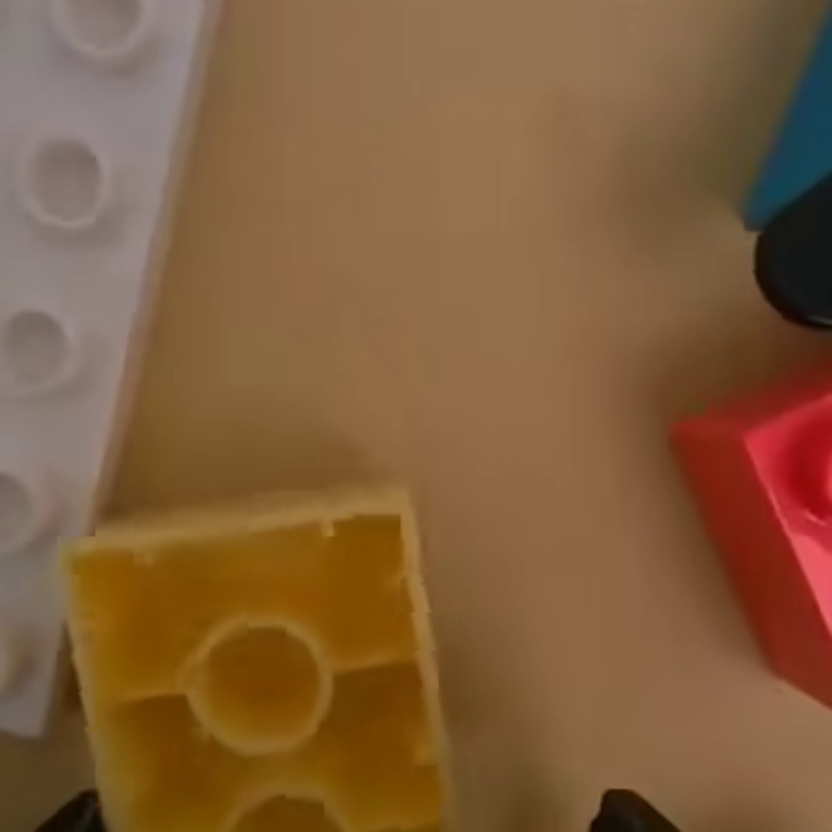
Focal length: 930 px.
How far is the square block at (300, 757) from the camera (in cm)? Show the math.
True size ~ 3.1 cm
Endpoints: (101, 789), (441, 736)
Apparent size = sqrt((441 - 101)**2 + (789 - 736)**2) = 344 px
Depth = focal length * true size / apparent size = 930 * 3.1 / 344 = 8.4 cm
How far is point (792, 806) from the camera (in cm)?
11.0
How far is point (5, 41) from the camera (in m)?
0.092
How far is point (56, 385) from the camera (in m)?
0.094
